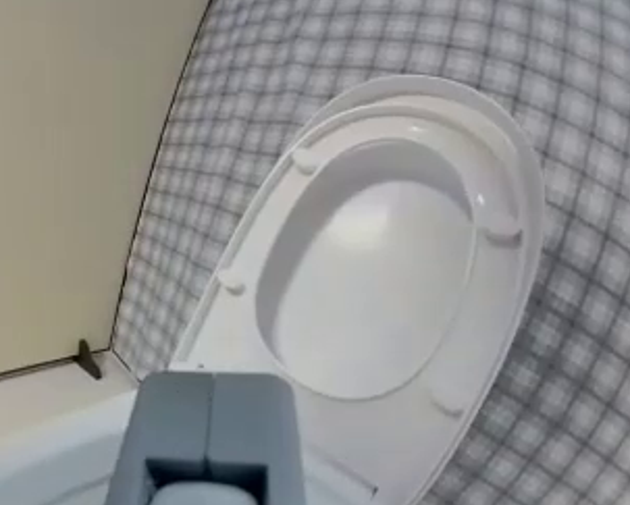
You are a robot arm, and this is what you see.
Pixel (333,150) vs pixel (356,404): is the first one nearer the camera? Answer yes or no.
no

distance from camera to pixel (279,80)? Give it in inches.
32.3

Is pixel (61,188) less than 17 inches out from the lens? Answer yes or no.
no

quick q: pixel (475,264) under 20 inches from the cam? Answer yes or no.
yes

Compared with pixel (140,314), is pixel (425,115) farther from the camera? Answer yes or no.
no

Based on this photo, what's the distance between pixel (425,115) and pixel (61,188)? Give it in inches.
36.7

